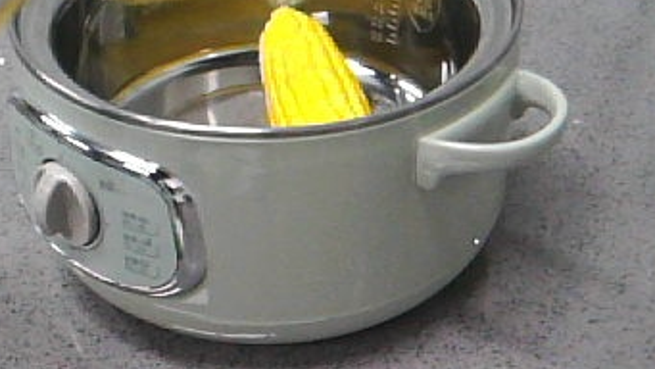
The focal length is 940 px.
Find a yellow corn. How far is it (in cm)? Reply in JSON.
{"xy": [310, 72], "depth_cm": 46.3}
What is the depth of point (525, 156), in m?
0.371
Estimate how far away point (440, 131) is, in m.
0.381
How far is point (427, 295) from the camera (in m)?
0.444
